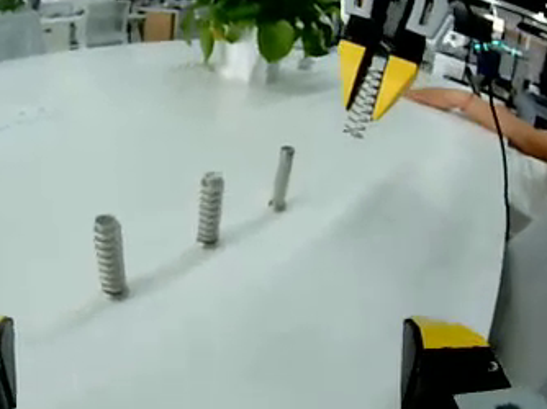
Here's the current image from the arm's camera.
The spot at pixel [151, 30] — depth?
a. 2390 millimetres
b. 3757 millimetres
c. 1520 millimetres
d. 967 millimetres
b.

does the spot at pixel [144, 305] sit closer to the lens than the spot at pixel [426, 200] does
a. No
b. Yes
b.

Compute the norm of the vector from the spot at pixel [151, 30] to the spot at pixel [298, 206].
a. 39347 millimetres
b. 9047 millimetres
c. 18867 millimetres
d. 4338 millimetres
d.

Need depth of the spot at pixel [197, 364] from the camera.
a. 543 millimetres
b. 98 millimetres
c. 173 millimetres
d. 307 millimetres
c.

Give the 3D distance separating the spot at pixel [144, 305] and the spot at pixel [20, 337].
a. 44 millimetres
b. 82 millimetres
b.

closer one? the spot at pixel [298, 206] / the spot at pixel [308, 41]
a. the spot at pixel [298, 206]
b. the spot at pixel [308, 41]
a.

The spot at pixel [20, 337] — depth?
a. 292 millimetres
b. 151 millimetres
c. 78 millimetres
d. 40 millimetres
b.

